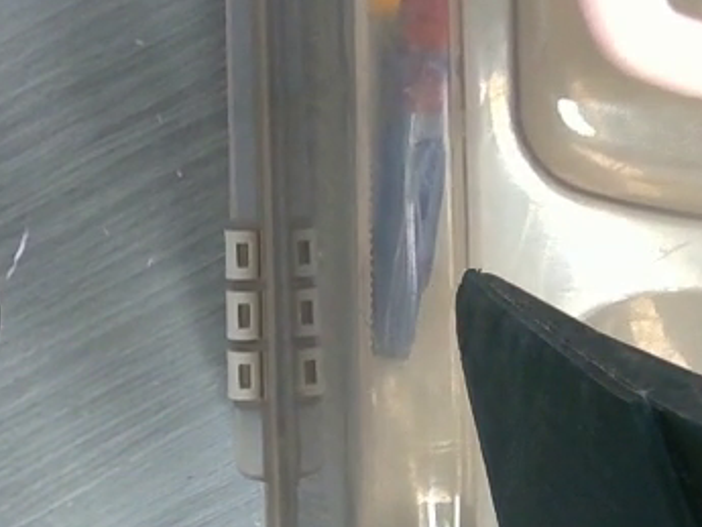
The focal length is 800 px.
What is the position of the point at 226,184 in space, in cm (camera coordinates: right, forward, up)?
(-5.7, 36.2, 3.6)

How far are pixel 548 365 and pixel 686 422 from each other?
30 mm

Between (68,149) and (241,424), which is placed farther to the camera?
(241,424)

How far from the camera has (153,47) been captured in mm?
349

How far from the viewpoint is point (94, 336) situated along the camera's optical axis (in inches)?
14.12

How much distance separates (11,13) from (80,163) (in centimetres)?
7.5

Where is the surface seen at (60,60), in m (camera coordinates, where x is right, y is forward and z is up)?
(-0.132, 0.342, 0.092)

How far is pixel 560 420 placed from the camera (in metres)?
0.110

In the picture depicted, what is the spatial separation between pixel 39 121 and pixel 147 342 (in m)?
0.113

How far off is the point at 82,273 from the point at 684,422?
312 millimetres

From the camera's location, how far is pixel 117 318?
360mm

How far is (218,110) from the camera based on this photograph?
35.7cm

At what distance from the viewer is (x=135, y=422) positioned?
366 mm

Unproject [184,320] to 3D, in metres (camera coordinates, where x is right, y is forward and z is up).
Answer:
(-0.077, 0.365, -0.026)

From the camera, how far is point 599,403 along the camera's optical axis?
9.8cm

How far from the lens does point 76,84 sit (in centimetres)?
34.4

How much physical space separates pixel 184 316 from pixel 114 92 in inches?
4.23

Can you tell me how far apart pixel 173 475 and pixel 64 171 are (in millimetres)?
149

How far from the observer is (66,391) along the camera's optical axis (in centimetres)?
35.9
